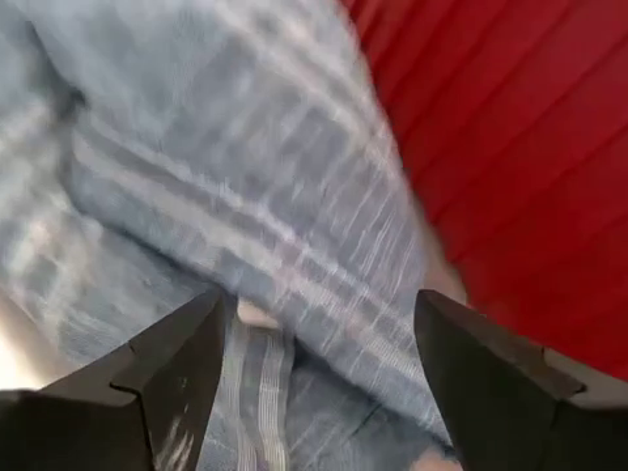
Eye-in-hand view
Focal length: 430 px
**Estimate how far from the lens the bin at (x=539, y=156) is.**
~213 mm

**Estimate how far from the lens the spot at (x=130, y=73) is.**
~165 mm

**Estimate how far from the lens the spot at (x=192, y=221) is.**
~163 mm

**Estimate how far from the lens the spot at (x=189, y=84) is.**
~167 mm

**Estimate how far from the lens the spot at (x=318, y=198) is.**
~177 mm

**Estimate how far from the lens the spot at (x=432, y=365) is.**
~95 mm

